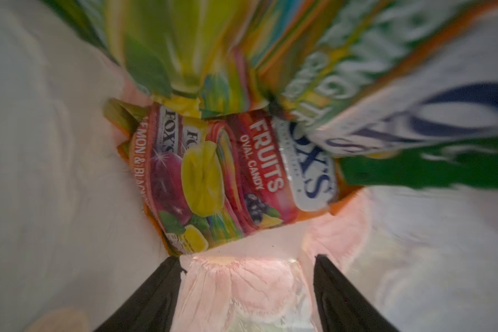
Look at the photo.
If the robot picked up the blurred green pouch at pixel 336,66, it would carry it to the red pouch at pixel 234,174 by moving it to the left in the frame.
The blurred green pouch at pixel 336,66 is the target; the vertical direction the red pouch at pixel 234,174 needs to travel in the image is up.
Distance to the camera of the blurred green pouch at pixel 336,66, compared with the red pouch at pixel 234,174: closer.
